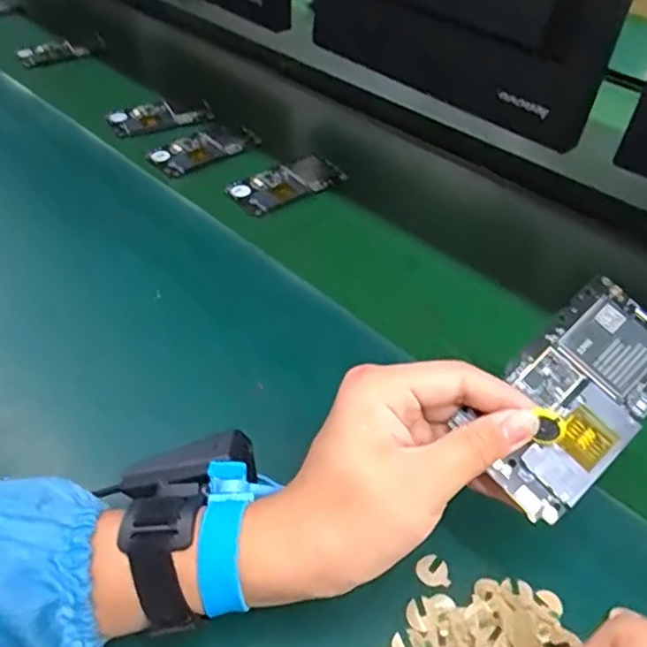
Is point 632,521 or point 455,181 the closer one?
point 632,521

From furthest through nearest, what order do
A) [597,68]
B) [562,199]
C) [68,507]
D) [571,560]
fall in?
[562,199] > [597,68] > [571,560] > [68,507]

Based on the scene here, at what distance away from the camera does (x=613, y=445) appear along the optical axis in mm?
302

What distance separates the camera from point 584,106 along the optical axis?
60.3cm

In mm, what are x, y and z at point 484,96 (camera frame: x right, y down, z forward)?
(169, -238, 651)

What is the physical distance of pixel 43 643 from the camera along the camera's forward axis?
0.27m

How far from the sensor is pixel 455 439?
289 millimetres

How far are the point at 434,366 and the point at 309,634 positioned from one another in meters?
0.16

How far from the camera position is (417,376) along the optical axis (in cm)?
29.1

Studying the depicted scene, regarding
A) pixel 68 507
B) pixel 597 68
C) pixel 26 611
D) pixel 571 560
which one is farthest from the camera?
pixel 597 68

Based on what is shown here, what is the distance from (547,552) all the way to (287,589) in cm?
18.0

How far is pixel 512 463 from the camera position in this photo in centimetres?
30.3

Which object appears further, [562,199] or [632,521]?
[562,199]

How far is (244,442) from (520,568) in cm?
18.0

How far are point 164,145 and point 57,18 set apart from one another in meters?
0.51

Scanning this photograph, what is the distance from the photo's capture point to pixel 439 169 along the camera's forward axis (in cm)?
76.4

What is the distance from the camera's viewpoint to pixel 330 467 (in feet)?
0.93

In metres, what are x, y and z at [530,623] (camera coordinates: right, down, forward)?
(0.112, 0.163, 0.336)

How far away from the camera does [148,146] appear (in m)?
0.72

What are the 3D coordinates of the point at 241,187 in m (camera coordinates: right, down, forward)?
(-0.085, -0.142, 0.648)

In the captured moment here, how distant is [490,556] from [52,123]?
57.1cm

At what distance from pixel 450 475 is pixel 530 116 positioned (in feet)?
1.55

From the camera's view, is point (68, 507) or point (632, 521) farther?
point (632, 521)
